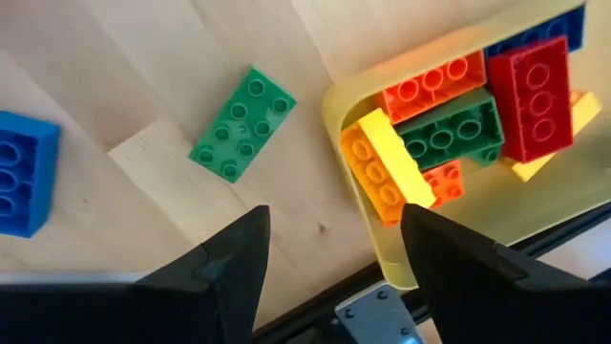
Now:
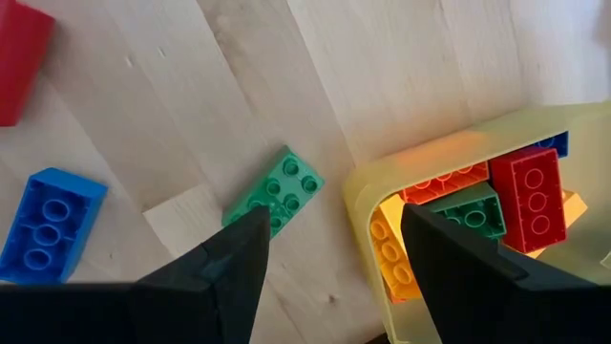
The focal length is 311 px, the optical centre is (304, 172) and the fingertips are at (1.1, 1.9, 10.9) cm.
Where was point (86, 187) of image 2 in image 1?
[32, 127]
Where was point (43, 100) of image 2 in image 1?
out of view
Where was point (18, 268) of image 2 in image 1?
out of view
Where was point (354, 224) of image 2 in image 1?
[333, 144]
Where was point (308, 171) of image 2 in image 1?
[277, 90]
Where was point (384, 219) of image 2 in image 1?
[366, 138]
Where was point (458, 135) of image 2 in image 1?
[449, 34]
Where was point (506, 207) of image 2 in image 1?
[504, 113]
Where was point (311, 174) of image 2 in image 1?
[280, 93]
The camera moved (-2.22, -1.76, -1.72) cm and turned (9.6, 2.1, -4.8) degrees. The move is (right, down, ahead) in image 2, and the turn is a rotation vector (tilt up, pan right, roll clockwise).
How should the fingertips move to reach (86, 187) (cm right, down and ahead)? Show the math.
Match in image 1: (32, 127)
Lens distortion: small
Corrected for the turn = (32, 127) rotated by (-9.6, -2.1, 4.8) degrees = (19, 155)
Parallax in x = 19 - 86 = -67 px
Pixels from centre = 19 - 304 = -285 px
Depth = (focal length · move right - pixels from centre · move ahead) / parallax = (311 · (-2.22) - (-285) · (-1.72)) / (-67) = (-690.42 - 490.2) / (-67) = -1180.62 / (-67) = 17.6 cm
Right of the camera ≈ -12.5 cm
Down from the camera ≈ 0.9 cm
From the fingertips = (right, down, depth) - fingertips = (-12.5, 0.9, 17.6) - (1.1, 1.9, 10.9) = (-13.6, -1.0, 6.7) cm
Would closing now pinch that exact spot? no
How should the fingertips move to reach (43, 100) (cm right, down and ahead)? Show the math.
Match in image 1: out of view, so can't triangulate
Depth ≈ 17.3 cm
Right of the camera ≈ -14.7 cm
Down from the camera ≈ -4.0 cm
From the fingertips = (right, down, depth) - fingertips = (-14.7, -4.0, 17.3) - (1.1, 1.9, 10.9) = (-15.8, -5.9, 6.4) cm
Would closing now pinch that exact spot? no
